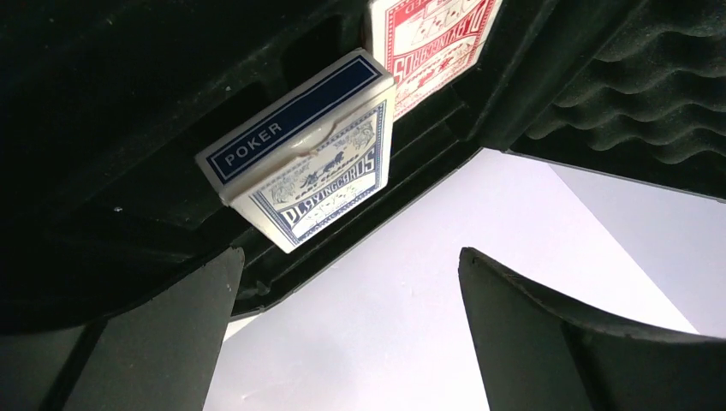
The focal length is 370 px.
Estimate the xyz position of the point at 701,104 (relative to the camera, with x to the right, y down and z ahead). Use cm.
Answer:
(19.6, -6.1, 21.0)

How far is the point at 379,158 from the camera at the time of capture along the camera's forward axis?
164 millimetres

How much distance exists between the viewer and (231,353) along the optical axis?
26.53 inches

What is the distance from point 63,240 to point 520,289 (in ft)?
0.403

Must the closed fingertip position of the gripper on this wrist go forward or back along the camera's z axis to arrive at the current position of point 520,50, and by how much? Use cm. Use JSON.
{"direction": "forward", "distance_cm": 2.3}

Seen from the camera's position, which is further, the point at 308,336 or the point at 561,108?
the point at 308,336

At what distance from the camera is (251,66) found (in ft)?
0.298

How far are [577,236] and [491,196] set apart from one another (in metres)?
0.174

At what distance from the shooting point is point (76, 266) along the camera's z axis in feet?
0.340

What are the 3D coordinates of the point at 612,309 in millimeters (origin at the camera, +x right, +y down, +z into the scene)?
(456, 180, 663)

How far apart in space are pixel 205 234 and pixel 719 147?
0.326 meters

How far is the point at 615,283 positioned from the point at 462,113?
619 mm

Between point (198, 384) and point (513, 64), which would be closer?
point (198, 384)

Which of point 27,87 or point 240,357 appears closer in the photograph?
point 27,87

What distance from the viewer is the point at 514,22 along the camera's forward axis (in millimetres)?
160

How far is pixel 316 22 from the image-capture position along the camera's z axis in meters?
0.092

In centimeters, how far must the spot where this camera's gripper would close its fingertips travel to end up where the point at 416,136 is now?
11.5

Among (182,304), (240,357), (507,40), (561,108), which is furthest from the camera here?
(240,357)

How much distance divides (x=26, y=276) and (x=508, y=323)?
0.122 metres

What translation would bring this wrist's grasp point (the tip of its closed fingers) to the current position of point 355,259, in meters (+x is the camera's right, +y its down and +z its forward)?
(-0.005, 0.075, 0.548)

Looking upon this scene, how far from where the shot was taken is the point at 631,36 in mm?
176

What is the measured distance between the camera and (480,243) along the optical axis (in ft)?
2.283

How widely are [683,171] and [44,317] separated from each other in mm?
370

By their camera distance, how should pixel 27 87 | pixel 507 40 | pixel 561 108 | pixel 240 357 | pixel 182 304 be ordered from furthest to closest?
pixel 240 357 → pixel 561 108 → pixel 507 40 → pixel 182 304 → pixel 27 87

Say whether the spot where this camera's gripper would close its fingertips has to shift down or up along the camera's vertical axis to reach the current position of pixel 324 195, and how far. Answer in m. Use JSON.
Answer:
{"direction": "up", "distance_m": 0.023}

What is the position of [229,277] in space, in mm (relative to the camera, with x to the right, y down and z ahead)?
(-49, 25, 137)

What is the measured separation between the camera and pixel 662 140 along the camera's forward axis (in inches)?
9.76
